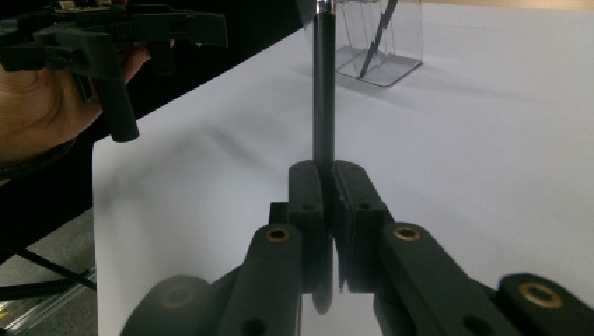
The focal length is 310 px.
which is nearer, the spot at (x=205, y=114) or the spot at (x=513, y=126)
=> The spot at (x=513, y=126)
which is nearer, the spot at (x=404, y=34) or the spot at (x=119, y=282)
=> The spot at (x=119, y=282)
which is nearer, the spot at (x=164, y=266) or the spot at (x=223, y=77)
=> The spot at (x=164, y=266)
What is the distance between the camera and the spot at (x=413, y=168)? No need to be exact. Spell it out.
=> Two hundred nineteen millimetres
